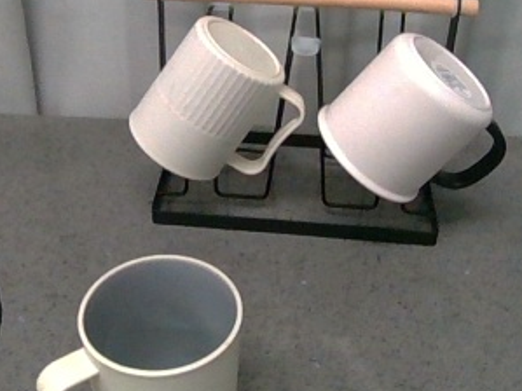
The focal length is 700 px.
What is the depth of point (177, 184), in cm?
59.9
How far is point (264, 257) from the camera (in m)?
0.528
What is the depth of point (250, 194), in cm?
59.0
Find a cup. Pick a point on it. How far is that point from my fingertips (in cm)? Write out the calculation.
Where the fingertips would meet: at (268, 284), depth ≈ 10.0 cm
Cup: at (161, 374), depth ≈ 31.9 cm
Forward = object depth - fingertip depth = 31.9 - 10.0 = 21.9 cm
Right of the fingertips ≈ -3.2 cm
Down from the fingertips ≈ 9.0 cm
Straight-line distance = √(forward² + right² + down²) = √(21.9² + (-3.2)² + 9.0²) = 23.9 cm
